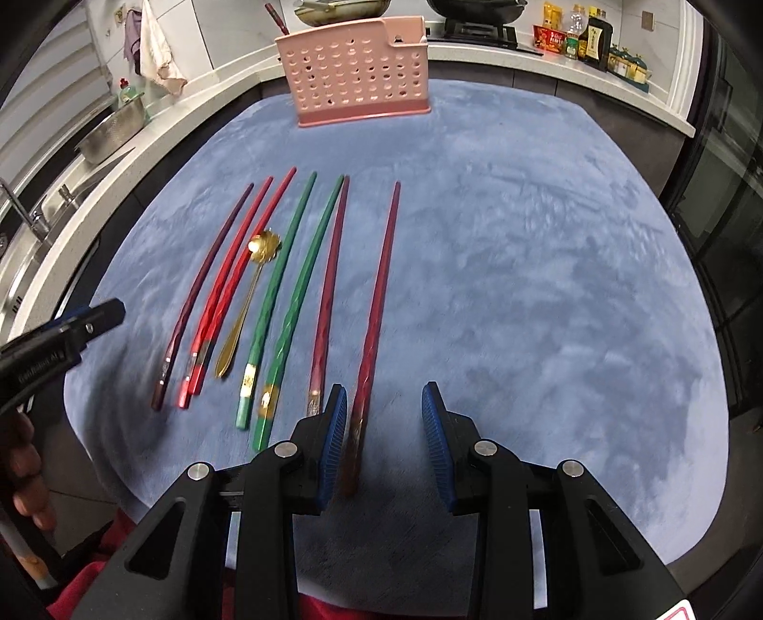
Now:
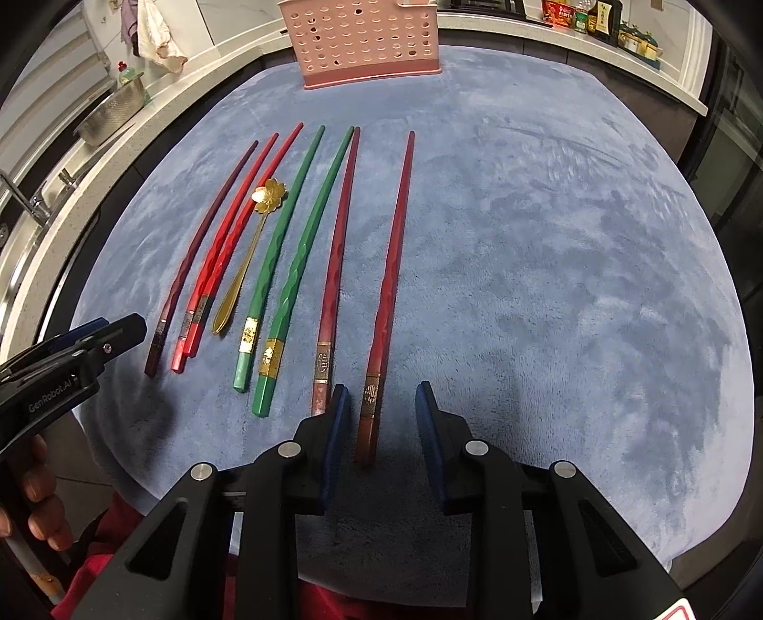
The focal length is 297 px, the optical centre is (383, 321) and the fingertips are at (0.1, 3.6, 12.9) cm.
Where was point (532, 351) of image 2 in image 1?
[497, 399]
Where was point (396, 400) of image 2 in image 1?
[375, 442]
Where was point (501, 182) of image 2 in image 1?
[478, 236]
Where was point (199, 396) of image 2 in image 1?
[203, 430]
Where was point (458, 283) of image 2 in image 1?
[433, 338]
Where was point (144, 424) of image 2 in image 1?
[151, 453]
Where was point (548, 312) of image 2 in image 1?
[512, 364]
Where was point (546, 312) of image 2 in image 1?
[511, 364]
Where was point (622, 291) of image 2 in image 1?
[587, 338]
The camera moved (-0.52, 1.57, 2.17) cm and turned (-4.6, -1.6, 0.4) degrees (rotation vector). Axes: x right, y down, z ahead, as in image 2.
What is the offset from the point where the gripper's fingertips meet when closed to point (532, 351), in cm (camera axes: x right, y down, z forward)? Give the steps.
Match in image 1: (497, 399)
Lens distortion: too large to triangulate
Depth: about 12.7 cm
Right of the camera: about 7.1 cm
Down from the camera: about 1.4 cm
From the fingertips = (right, down, depth) - fingertips = (7.1, 1.4, 12.7) - (0.1, 3.6, 12.9) = (7.0, -2.2, -0.2) cm
Between the fingers? no
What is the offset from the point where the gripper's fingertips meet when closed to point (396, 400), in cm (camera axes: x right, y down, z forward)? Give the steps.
Match in image 1: (375, 442)
Lens distortion: too large to triangulate
Depth: about 12.8 cm
Right of the camera = (x - centre x) * depth / focal length = (396 - 383) * 12.8 / 297 = 0.6 cm
Down from the camera = (y - centre y) * depth / focal length = (400 - 321) * 12.8 / 297 = 3.4 cm
From the fingertips = (right, down, depth) - fingertips = (0.6, 3.4, 12.8) - (0.1, 3.6, 12.9) = (0.5, -0.2, -0.1) cm
Between the fingers? yes
